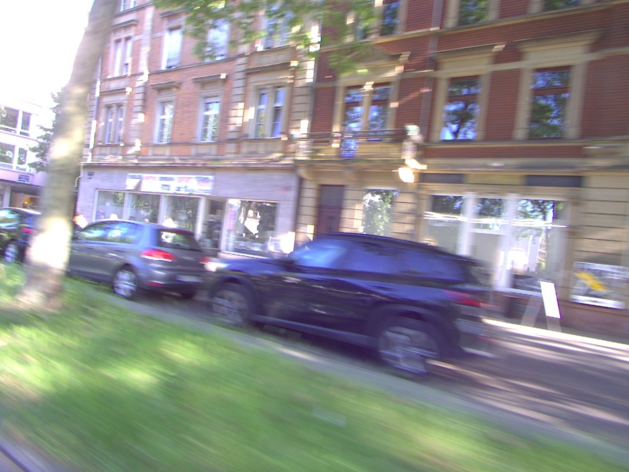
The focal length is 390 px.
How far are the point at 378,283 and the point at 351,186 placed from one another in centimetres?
932

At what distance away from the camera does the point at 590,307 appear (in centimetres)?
1022

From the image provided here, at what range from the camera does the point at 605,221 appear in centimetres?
1028

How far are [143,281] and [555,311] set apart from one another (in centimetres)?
1052

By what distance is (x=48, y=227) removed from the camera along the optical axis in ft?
16.4

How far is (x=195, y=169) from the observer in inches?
697

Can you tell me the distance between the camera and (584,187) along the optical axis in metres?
10.7

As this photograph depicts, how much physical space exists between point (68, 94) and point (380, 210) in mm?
12939

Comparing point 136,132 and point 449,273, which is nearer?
point 449,273

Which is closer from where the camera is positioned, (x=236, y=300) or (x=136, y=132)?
(x=236, y=300)

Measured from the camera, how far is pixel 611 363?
710cm

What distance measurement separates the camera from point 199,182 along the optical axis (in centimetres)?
1752

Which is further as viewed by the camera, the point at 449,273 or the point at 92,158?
the point at 92,158

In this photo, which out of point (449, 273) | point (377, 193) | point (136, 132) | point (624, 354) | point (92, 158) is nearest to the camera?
point (449, 273)

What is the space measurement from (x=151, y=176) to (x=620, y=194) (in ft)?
60.5

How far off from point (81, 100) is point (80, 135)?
1.46 ft

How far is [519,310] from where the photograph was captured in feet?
36.9

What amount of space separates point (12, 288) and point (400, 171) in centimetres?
1012

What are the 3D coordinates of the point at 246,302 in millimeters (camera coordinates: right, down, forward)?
(-999, 946, 5671)

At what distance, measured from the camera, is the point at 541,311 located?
36.0 ft

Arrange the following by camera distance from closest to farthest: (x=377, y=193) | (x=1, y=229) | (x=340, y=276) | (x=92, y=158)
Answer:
(x=340, y=276), (x=1, y=229), (x=377, y=193), (x=92, y=158)

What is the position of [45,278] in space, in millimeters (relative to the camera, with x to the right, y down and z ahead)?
(-3505, 535, 4968)

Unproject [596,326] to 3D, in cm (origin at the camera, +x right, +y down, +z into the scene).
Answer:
(734, 227, 1021)
